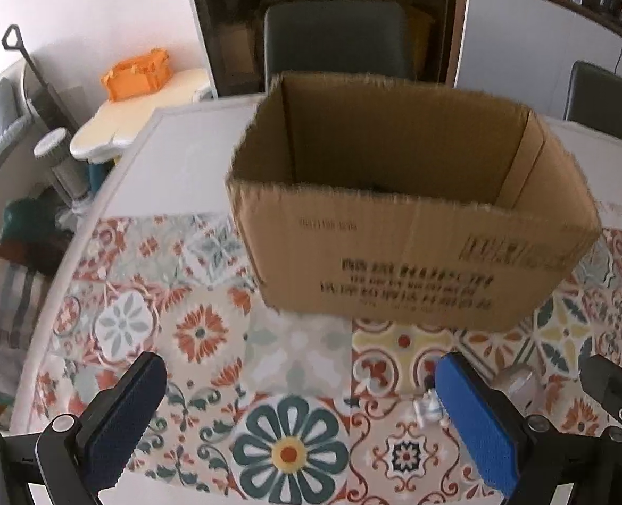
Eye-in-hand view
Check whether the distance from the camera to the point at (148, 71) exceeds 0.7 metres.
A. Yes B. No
A
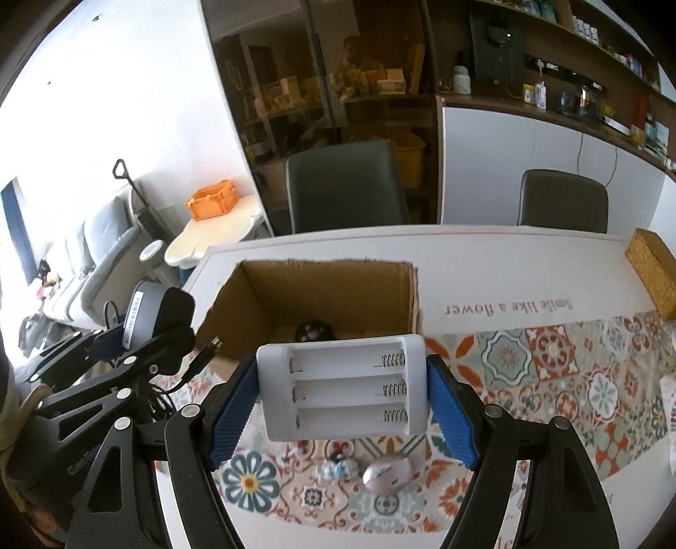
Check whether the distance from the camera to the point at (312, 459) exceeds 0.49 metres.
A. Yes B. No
B
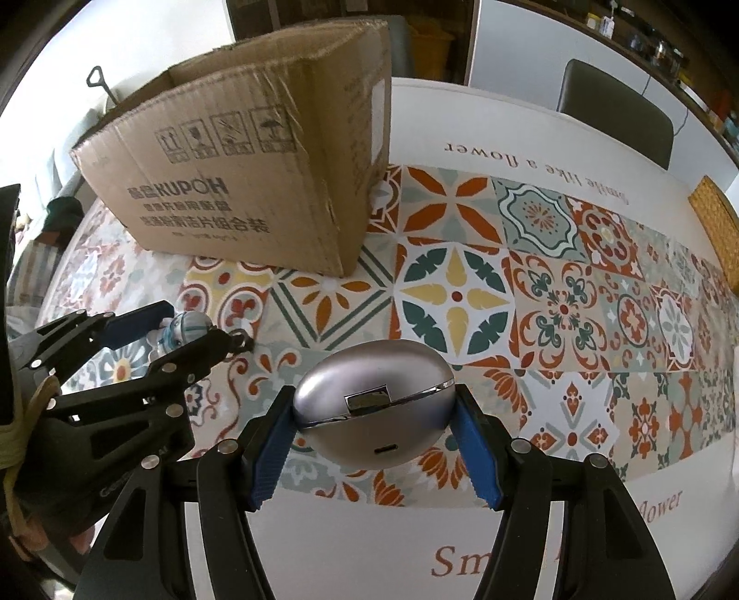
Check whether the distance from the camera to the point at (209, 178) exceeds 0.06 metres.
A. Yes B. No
A
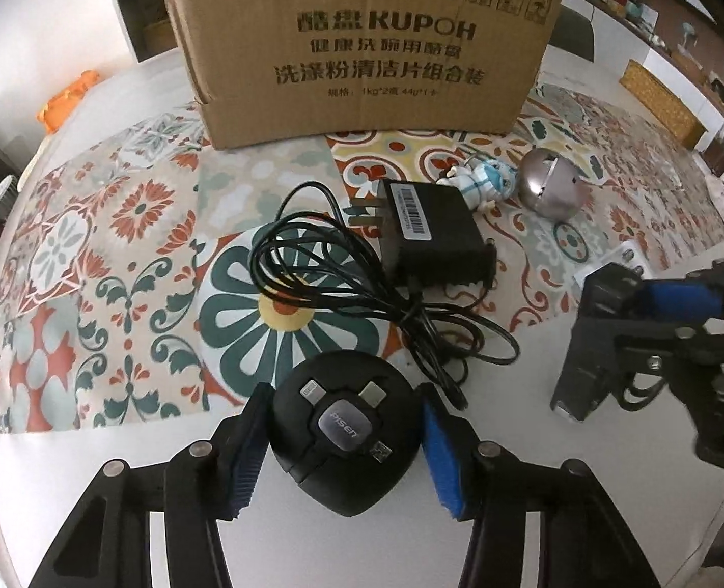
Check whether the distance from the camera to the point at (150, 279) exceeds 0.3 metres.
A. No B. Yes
A
